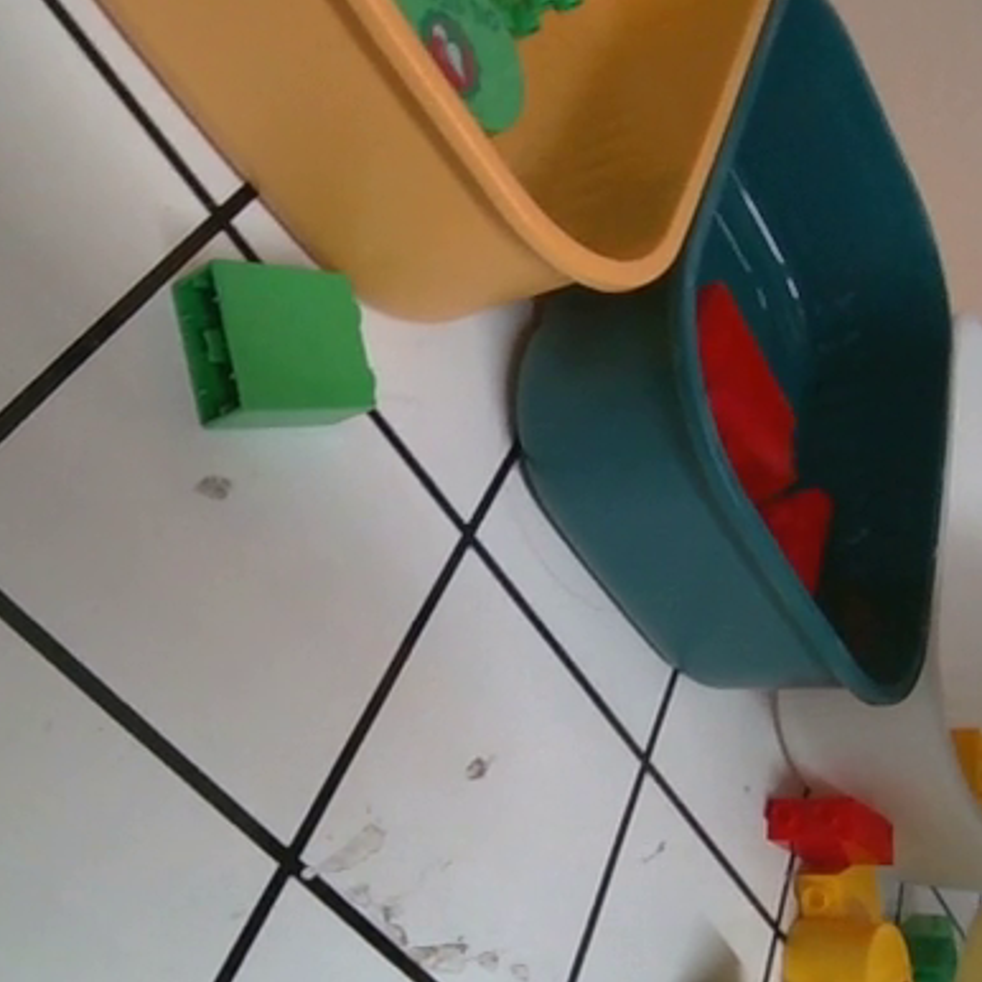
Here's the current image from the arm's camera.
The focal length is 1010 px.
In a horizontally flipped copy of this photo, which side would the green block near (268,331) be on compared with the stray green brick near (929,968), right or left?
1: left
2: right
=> 2
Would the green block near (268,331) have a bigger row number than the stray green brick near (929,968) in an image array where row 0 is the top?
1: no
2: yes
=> 1
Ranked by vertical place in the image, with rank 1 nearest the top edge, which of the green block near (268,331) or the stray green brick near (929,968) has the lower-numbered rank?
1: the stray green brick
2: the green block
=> 2
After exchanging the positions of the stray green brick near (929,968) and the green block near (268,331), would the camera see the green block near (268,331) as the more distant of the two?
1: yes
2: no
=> 1
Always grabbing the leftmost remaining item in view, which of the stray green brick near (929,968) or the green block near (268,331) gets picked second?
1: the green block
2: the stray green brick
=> 2
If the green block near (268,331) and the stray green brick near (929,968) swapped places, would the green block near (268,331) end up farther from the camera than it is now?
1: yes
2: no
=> 1
